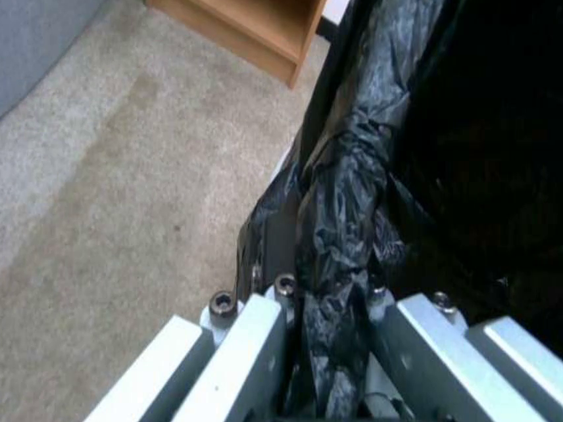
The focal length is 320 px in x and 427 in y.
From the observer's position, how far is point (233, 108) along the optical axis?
69.8 cm

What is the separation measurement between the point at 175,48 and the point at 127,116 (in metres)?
0.21

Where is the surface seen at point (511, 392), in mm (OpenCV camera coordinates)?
(46, 27, 64)

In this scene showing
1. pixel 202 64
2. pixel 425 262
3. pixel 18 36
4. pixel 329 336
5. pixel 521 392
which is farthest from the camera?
pixel 202 64

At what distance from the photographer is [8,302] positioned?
36.8 cm

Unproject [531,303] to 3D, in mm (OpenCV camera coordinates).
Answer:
(136, 38, 175)

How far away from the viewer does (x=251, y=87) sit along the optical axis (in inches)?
30.11

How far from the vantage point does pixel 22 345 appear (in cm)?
35.4

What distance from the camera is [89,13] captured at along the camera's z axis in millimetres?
626

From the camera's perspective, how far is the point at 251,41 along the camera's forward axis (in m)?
0.78

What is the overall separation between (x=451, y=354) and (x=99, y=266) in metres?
0.46

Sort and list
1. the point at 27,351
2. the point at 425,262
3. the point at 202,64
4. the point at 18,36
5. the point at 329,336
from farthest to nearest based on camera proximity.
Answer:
the point at 202,64 → the point at 18,36 → the point at 27,351 → the point at 425,262 → the point at 329,336

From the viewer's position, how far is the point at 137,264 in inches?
17.72

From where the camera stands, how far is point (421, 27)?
12.0cm

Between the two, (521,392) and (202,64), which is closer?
(521,392)

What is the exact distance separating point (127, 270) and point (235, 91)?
16.06 inches

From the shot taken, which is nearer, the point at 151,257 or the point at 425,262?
the point at 425,262

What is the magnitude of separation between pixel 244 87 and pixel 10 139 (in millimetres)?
448

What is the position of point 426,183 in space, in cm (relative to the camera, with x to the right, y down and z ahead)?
(9.6, -1.4, 21.3)

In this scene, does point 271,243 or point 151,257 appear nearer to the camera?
point 271,243

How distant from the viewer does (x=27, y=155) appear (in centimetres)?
46.2

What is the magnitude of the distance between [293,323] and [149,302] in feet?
1.27

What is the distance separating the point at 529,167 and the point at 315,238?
145 mm
